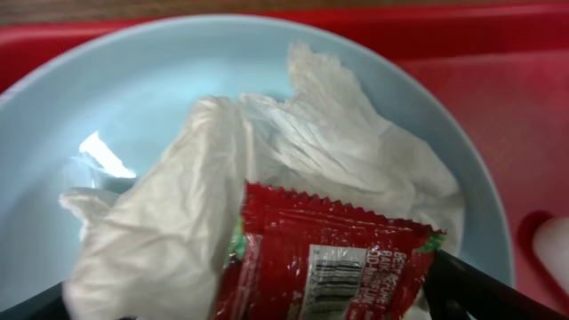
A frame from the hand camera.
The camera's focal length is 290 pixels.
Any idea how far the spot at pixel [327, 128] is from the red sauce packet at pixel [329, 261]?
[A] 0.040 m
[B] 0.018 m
[A] 0.040 m
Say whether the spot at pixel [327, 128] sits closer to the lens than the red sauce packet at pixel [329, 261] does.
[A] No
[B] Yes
[A] No
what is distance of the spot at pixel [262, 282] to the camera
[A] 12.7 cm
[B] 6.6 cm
[B] 6.6 cm
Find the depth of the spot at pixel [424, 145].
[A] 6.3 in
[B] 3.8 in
[B] 3.8 in
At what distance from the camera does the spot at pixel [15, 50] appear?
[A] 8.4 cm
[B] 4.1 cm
[A] 8.4 cm
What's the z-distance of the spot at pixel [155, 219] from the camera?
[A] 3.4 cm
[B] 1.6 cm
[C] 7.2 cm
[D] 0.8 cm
[C] 7.2 cm
